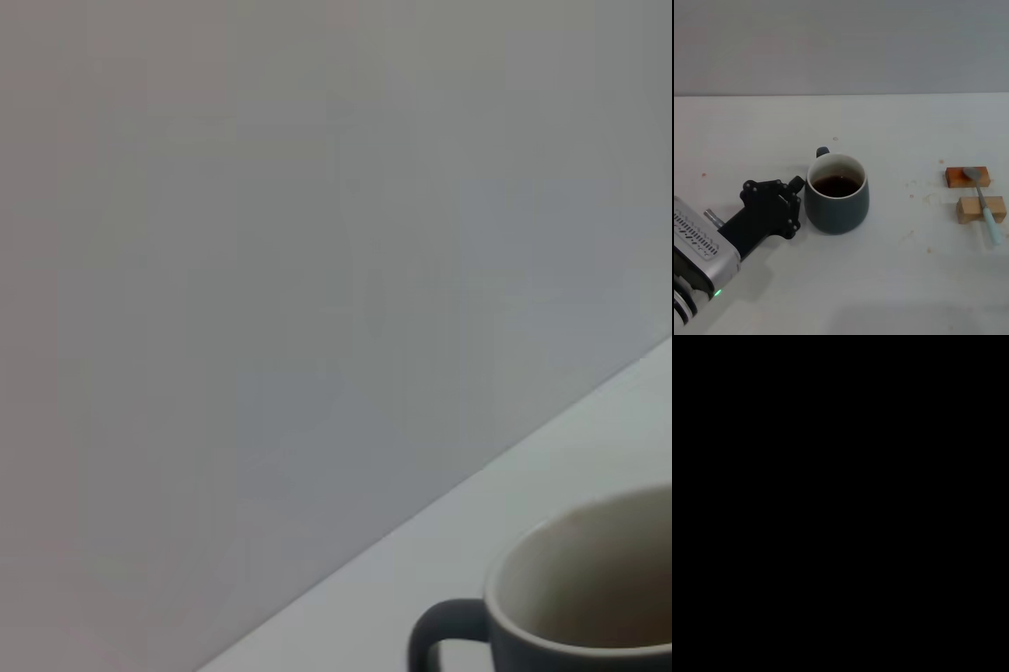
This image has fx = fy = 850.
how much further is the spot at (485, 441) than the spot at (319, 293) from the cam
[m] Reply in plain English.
Approximately 0.098 meters.
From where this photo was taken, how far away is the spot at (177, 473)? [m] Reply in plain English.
Looks like 0.443 meters.
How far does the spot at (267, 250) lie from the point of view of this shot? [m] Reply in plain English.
The depth is 0.471 meters.
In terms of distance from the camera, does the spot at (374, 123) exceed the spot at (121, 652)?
yes
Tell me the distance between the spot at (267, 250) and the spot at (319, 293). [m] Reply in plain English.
I get 0.043 meters.
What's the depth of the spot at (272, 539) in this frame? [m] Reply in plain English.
About 0.485 meters from the camera.
